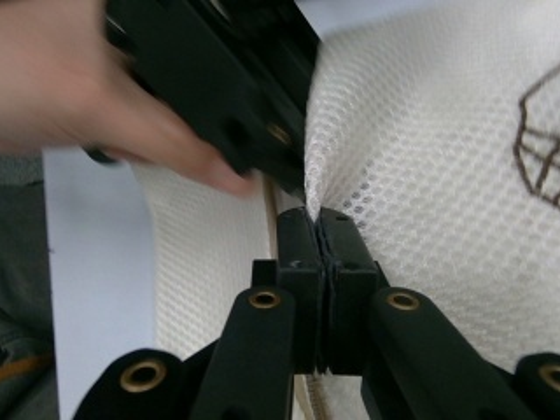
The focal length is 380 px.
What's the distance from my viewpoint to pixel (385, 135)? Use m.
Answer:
Roughly 0.155 metres
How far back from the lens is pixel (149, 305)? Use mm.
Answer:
Roughly 202 millimetres
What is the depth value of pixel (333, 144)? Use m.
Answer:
Roughly 0.131 metres
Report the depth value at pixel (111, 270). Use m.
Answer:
Roughly 0.213 metres
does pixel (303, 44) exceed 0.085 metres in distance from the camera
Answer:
Yes
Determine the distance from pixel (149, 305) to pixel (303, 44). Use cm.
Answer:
Roughly 15.0 centimetres
